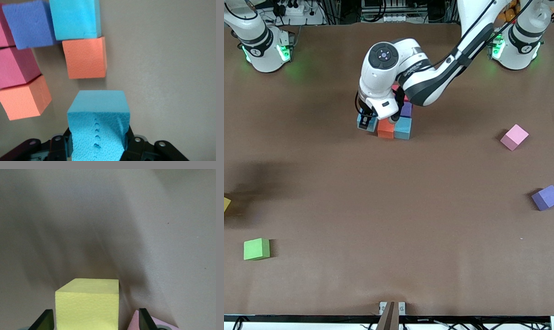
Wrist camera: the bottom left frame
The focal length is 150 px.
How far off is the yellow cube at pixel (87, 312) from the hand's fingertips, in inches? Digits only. 1.7
